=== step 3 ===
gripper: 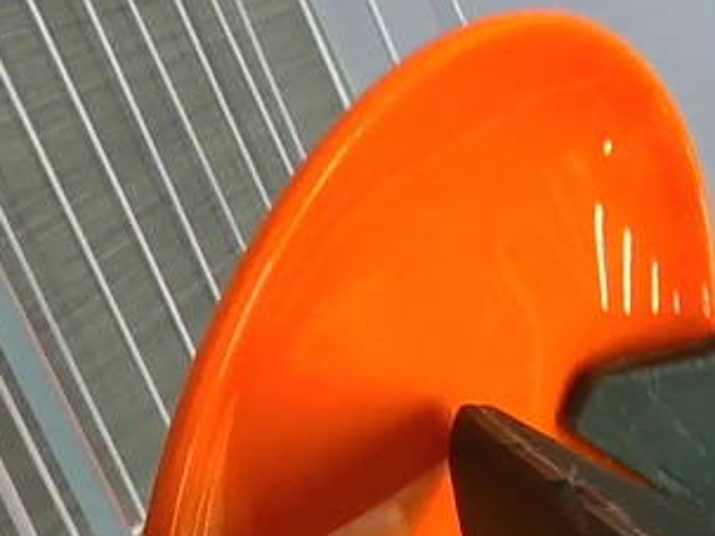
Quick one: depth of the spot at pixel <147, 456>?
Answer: That's 13.9 in.
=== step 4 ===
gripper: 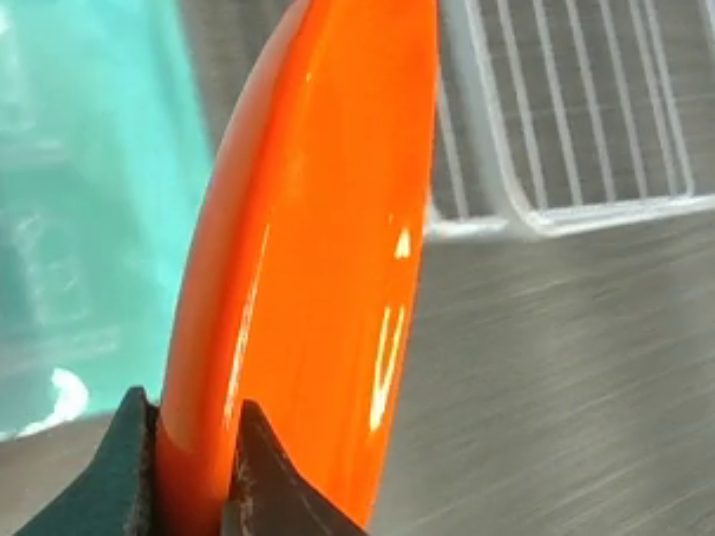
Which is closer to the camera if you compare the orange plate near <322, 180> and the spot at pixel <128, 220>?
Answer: Pretty sure it's the orange plate near <322, 180>.
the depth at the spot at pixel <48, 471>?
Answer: Roughly 11.7 in.
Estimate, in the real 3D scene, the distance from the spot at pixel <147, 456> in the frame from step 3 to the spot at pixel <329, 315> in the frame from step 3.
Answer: Somewhere around 9.8 in.
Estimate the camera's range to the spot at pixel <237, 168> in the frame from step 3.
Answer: Roughly 17.9 in from the viewpoint.
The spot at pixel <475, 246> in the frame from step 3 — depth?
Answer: Somewhere near 5.9 in.
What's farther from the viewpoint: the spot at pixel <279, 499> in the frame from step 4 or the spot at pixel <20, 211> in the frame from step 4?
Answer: Farther: the spot at pixel <20, 211> in the frame from step 4
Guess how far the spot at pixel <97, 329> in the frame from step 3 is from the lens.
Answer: Somewhere near 13.8 in.
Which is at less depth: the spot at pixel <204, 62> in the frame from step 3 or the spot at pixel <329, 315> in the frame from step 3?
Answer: Closer: the spot at pixel <329, 315> in the frame from step 3
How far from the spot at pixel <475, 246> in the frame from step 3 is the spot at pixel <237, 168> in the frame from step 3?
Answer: 12.5 in
